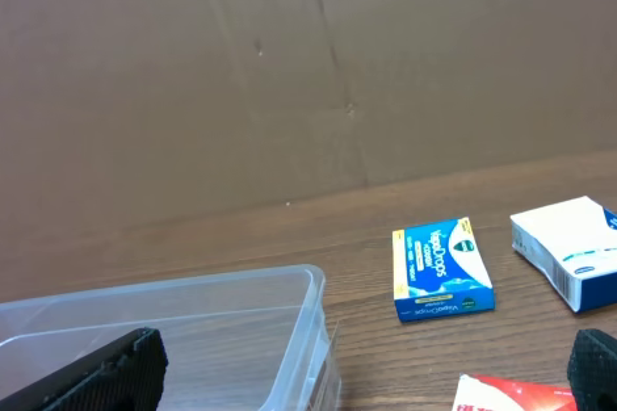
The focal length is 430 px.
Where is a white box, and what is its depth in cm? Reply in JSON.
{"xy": [591, 254], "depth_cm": 33.5}
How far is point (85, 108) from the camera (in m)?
0.64
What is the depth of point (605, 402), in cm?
8.1
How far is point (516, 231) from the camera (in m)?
0.40
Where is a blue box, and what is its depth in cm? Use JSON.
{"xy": [443, 271], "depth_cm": 37.5}
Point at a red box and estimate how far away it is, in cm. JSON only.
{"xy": [516, 410], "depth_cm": 24.1}
